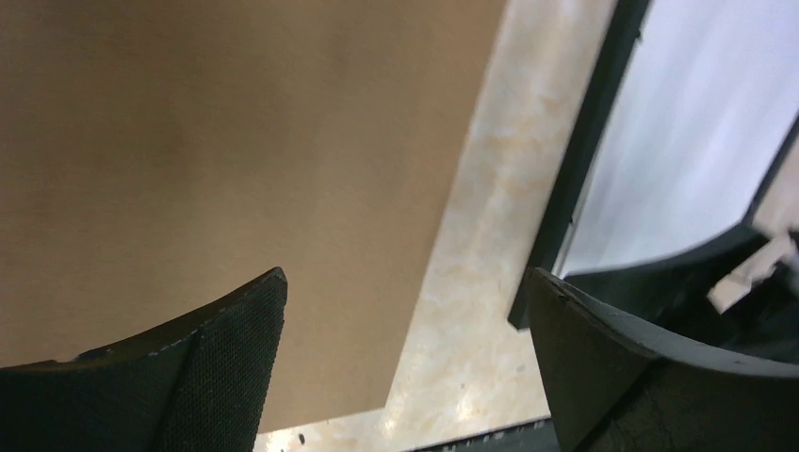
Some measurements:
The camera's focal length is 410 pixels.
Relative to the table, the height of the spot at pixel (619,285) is 6.6 centimetres.
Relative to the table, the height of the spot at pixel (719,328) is 11.7 centimetres.
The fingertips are 8.6 centimetres off the table.
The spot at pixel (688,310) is 9.6 centimetres above the table.
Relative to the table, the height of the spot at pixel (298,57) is 0.0 centimetres.
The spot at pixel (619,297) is 6.8 centimetres above the table.
